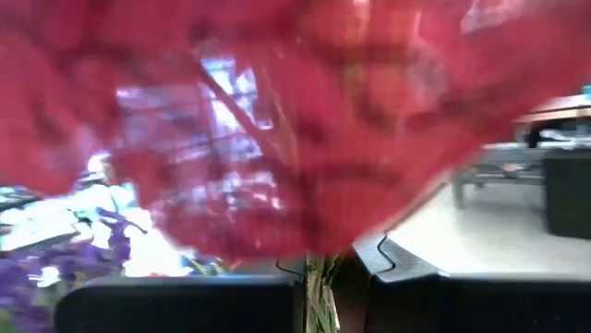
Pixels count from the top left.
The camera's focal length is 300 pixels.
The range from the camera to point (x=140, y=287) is 35 mm.
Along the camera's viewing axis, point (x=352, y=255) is 70 mm out.
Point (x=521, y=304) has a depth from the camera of 35 mm.
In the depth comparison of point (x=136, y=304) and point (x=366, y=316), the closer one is point (x=136, y=304).
